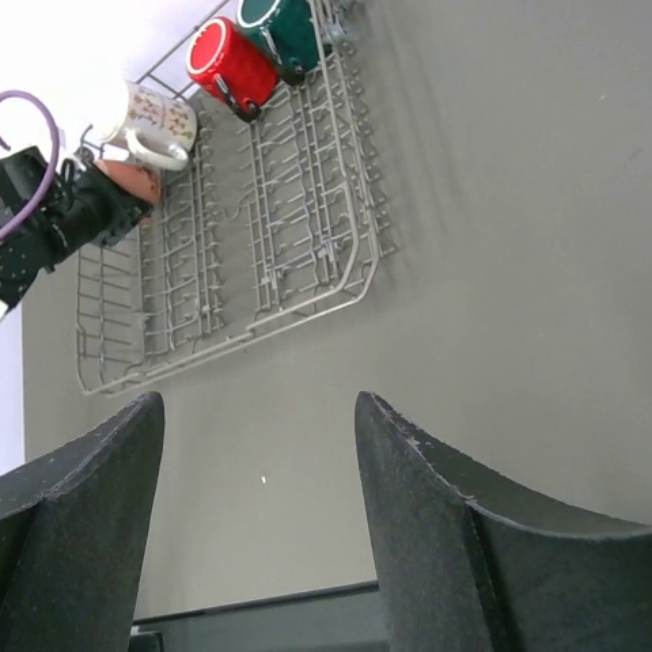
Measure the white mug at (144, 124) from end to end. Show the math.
True size ≈ 13.8 cm
Opposite edges: (96, 105), (193, 144)
Size in pixels = √((193 - 96)² + (144 - 105)²) = 105 px
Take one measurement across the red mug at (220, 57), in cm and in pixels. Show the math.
True size ≈ 11.7 cm
Opposite edges: (196, 33), (264, 102)
Size in pixels = √((264 - 196)² + (102 - 33)²) = 97 px
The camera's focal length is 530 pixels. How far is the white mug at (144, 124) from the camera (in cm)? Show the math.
Distance from the camera = focal length · true size / size in pixels = 530 · 13.8 / 105 = 69.7 cm
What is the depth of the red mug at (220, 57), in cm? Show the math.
Distance from the camera = focal length · true size / size in pixels = 530 · 11.7 / 97 = 63.9 cm
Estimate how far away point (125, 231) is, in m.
0.686
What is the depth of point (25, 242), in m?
0.539
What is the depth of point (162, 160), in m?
0.718
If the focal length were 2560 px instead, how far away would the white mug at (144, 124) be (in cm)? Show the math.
Distance from the camera = focal length · true size / size in pixels = 2560 · 13.8 / 105 = 336.5 cm
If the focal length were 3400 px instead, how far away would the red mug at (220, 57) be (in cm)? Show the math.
Distance from the camera = focal length · true size / size in pixels = 3400 · 11.7 / 97 = 410.1 cm
